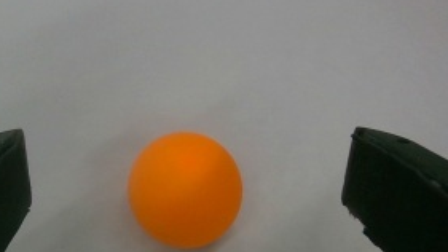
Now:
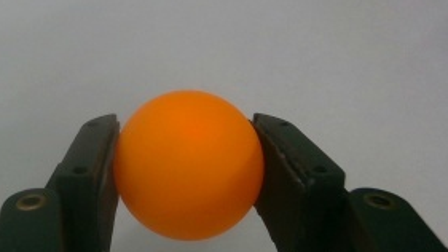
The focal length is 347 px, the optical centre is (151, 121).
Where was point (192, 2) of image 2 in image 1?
out of view
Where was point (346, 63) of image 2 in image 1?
[414, 59]
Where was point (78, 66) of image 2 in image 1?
[91, 58]
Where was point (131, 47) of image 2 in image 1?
[154, 36]
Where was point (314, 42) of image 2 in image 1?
[374, 34]
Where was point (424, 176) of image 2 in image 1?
out of view
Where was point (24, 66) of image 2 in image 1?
[27, 57]
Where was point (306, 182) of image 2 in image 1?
on the gripper
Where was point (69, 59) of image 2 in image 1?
[80, 50]
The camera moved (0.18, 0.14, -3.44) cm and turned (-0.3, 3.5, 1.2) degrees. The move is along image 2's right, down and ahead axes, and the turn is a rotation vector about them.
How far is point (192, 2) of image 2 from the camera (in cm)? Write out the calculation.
Same point in image 1: out of view, so can't triangulate
Depth ≈ 24.0 cm
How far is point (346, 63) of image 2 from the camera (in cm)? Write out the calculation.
Same point in image 1: (414, 59)
Lens distortion: small
With the camera's turn undone = (414, 59) rotated by (0.3, -3.5, -1.2) degrees = (381, 55)
Shift in x = 381 − 346 = 35 px
Pixels from centre = 381 − 151 = 230 px
Depth = (focal length × move right − pixels from centre × move ahead) ÷ shift = (347 × 0.18 − 230 × (-3.44)) ÷ 35 = (62.46 − (-791.2)) ÷ 35 = 853.66 ÷ 35 = 24.4 cm
